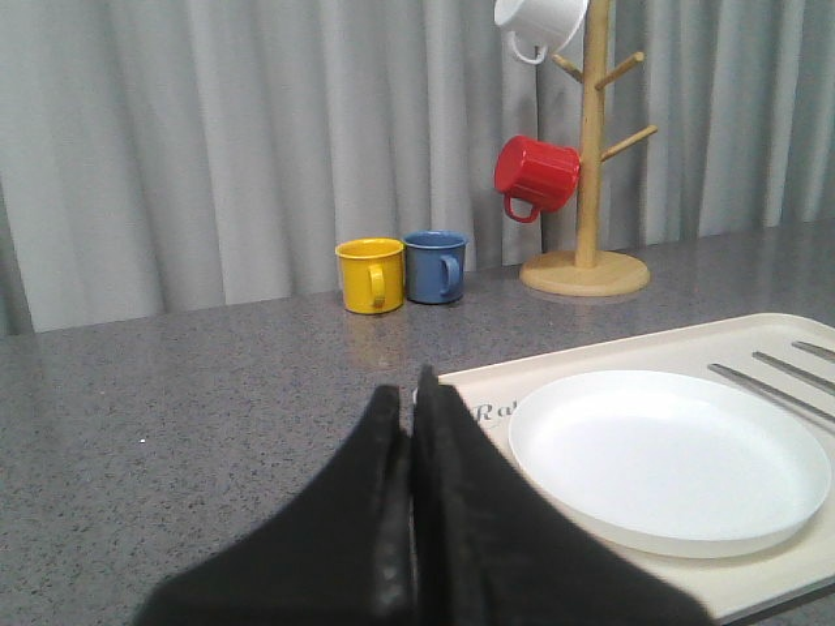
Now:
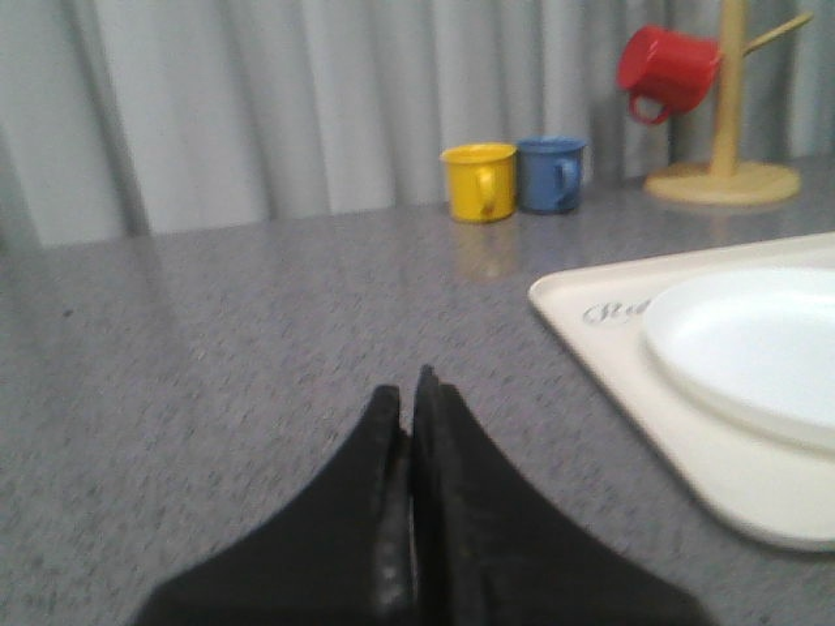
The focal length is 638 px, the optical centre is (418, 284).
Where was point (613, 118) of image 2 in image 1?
[492, 210]
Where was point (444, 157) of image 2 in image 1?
[338, 251]
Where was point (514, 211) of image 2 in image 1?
[403, 303]
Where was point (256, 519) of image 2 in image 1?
out of view
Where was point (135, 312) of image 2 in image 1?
[16, 429]
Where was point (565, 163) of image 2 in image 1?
[449, 259]
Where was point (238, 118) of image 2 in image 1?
[128, 215]
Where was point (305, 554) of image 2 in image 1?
on the gripper
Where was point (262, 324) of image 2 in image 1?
[152, 439]
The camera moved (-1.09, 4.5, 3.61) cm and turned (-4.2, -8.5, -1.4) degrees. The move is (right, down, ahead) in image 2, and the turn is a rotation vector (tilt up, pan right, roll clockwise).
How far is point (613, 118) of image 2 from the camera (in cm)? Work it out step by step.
In image 1: (492, 210)
Lens distortion: small
Corrected for the turn = (492, 210) rotated by (4.2, 8.5, 1.4) degrees = (594, 162)
Shift in y = 162 - 118 = 44 px
Pixels from centre = 162 - 284 = -122 px
Depth = (focal length * move down - pixels from centre * move ahead) / shift = (638 * 4.5 - (-122) * 3.61) / 44 = (2871 - (-440.42)) / 44 = 3311.42 / 44 = 75.3 cm
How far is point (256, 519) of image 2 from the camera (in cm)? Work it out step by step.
In image 1: out of view, so can't triangulate
Estimated depth ≈ 27.9 cm
